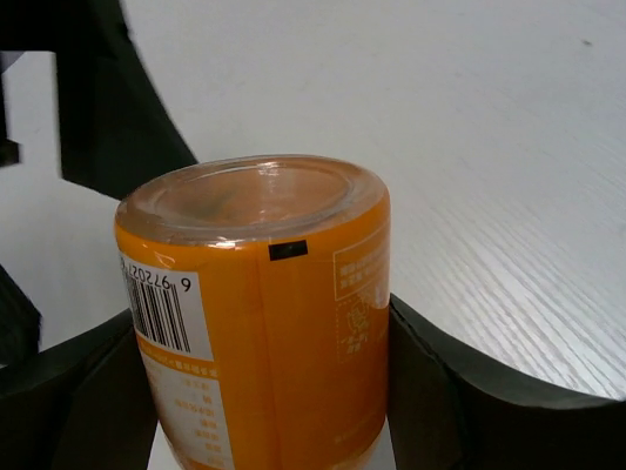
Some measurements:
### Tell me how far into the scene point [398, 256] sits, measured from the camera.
~29.1 centimeters.

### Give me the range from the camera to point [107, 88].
~16.5 centimeters.

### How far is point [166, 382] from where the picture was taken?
~9.5 centimeters.

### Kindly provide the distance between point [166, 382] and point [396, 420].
~6.0 centimeters.

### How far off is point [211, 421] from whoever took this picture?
~9.2 centimeters.

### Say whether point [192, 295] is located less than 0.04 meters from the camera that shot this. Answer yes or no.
No.

